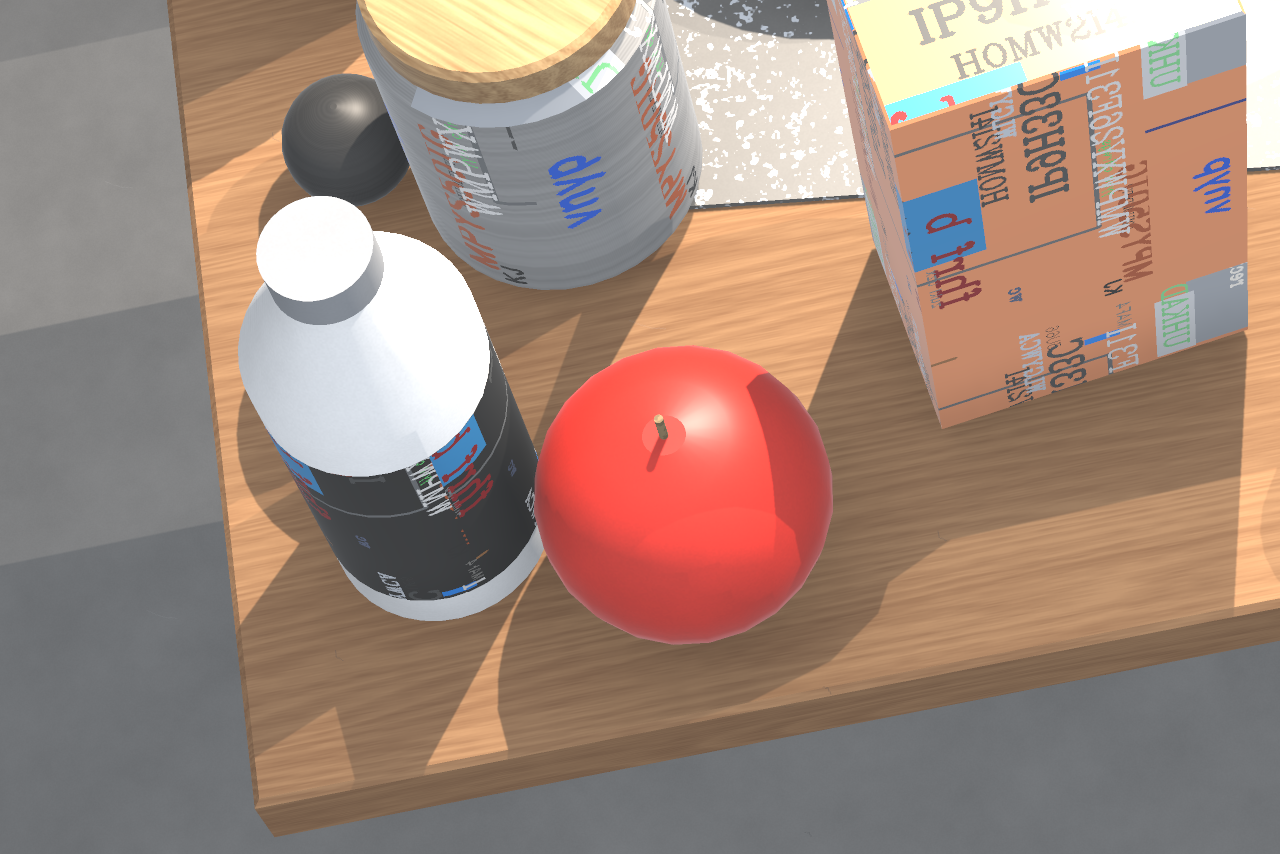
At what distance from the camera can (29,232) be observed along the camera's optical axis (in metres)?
1.99

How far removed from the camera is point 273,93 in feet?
3.79

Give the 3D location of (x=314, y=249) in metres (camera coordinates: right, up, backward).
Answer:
(-0.081, 0.044, -0.938)

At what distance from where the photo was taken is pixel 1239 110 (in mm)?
959

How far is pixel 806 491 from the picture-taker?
3.314ft

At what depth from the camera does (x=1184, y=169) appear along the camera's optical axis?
97.8 cm

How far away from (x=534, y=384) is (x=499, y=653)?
0.09 meters

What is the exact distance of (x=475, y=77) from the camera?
39.50 inches

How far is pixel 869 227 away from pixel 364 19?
0.574 ft

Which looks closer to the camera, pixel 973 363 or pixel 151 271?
pixel 973 363

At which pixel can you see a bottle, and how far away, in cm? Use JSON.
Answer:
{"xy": [390, 412], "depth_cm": 96.4}

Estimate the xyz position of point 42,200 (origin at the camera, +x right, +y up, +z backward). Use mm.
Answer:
(-318, 120, -1995)

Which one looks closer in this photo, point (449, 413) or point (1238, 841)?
point (449, 413)

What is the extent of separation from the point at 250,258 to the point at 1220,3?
340mm

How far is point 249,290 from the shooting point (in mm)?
1127

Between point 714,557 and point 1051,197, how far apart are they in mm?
131

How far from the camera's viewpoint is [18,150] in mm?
2011

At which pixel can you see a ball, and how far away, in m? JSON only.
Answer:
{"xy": [343, 141], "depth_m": 1.102}

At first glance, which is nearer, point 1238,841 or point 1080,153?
point 1080,153
